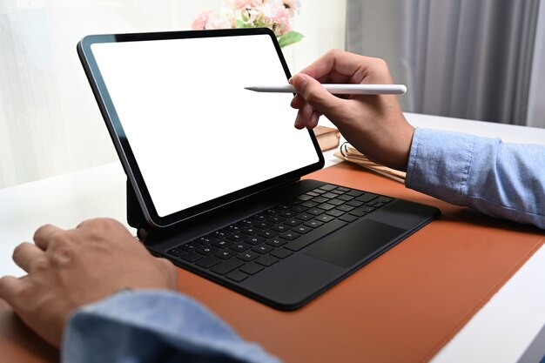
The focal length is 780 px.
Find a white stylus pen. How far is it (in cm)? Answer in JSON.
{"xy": [339, 89], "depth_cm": 74.5}
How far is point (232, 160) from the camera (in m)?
0.77
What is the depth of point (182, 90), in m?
0.75
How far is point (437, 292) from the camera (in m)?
0.61
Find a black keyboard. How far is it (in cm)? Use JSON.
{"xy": [277, 231], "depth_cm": 70.6}
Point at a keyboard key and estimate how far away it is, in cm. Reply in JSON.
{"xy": [314, 235], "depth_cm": 69.4}
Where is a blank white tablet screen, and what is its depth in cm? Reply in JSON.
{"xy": [203, 115], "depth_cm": 76.0}
